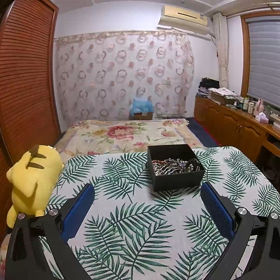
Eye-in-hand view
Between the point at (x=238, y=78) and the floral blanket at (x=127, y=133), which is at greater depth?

My answer is the point at (x=238, y=78).

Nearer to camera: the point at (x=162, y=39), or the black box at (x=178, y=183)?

The black box at (x=178, y=183), it seems.

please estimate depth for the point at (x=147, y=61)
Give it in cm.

About 185.6 cm from the camera.

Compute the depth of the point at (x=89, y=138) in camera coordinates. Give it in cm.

It's roughly 113.1 cm from the lens.

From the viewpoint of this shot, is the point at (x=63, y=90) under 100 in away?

Yes.

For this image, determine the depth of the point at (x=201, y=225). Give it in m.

The depth is 0.213 m.

